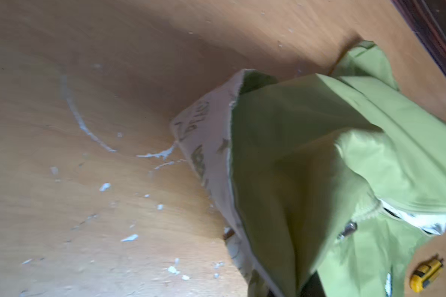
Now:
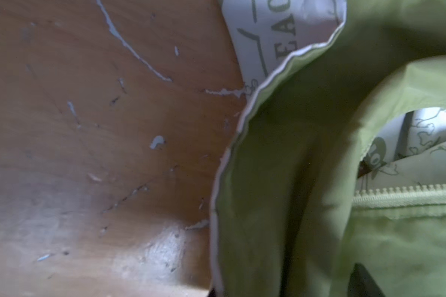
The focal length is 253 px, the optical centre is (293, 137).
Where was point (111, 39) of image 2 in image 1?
[81, 132]
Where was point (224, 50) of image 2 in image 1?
[149, 132]
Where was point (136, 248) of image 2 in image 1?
[88, 254]
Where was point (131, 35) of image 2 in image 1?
[93, 128]
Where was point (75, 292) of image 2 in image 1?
[45, 284]
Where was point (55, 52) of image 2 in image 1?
[48, 141]
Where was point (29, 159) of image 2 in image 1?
[27, 200]
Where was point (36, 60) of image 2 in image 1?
[38, 145]
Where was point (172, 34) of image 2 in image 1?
[118, 126]
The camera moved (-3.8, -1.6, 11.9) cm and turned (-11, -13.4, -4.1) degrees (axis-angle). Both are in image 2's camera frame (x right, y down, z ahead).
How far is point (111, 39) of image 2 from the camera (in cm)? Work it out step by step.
Match in image 1: (81, 132)
Lens distortion: small, but non-square pixels can throw off triangulation
Estimated depth: about 10.5 cm
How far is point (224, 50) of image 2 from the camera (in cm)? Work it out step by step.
Match in image 1: (149, 132)
Lens distortion: small, but non-square pixels can throw off triangulation
Estimated depth: about 12.7 cm
